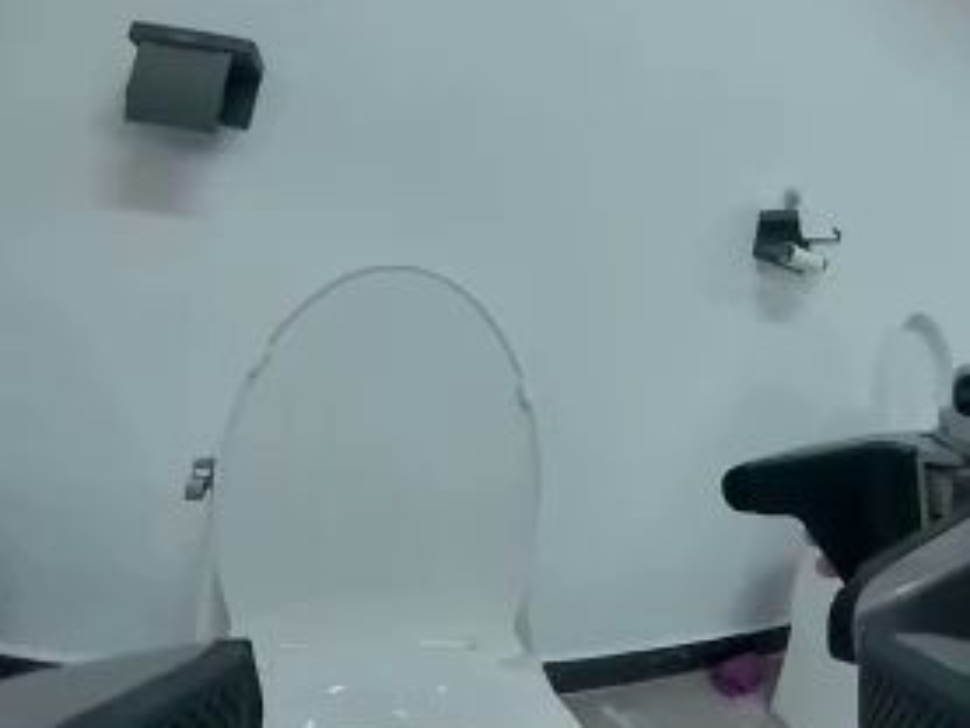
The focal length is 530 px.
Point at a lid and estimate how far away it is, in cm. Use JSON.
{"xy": [376, 463], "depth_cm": 54.8}
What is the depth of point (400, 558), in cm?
54.8
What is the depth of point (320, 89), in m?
0.707
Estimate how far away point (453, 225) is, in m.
0.828
